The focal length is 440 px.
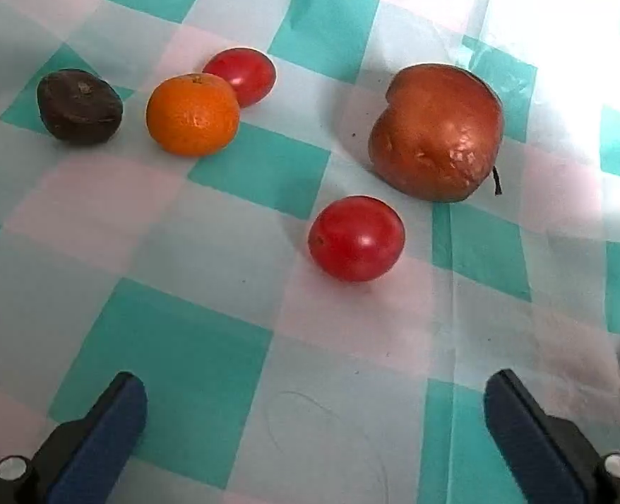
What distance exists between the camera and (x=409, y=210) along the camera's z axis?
20.5 centimetres

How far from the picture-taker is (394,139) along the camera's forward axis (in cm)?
18.6

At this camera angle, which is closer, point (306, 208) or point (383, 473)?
point (383, 473)

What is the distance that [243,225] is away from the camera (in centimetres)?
17.1

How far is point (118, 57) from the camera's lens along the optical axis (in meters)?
0.213

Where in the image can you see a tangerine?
(193, 114)

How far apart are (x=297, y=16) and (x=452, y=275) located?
0.581 feet

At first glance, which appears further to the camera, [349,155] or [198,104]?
[349,155]

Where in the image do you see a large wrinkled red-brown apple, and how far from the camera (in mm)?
(435,132), 181 mm

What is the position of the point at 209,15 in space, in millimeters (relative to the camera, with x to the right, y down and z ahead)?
(-62, -145, 234)

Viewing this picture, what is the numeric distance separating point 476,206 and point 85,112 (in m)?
0.199

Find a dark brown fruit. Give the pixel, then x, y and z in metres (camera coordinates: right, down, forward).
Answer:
(80, 105), at (-0.100, -0.064, 0.163)

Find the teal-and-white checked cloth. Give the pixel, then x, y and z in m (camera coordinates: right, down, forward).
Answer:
(177, 344), at (-0.042, 0.029, 0.130)

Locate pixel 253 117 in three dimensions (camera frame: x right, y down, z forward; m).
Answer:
(-0.030, -0.070, 0.220)

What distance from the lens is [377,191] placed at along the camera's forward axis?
20.8 cm

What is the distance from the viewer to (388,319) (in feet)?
0.520

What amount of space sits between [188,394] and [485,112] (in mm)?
169

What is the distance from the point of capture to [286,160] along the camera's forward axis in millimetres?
205

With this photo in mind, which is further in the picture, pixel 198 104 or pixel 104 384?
pixel 198 104

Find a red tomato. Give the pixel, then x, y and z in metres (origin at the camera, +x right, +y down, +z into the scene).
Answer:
[355, 238], at (0.015, -0.005, 0.147)

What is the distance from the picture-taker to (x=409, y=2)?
0.737ft

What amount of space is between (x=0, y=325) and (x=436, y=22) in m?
0.265
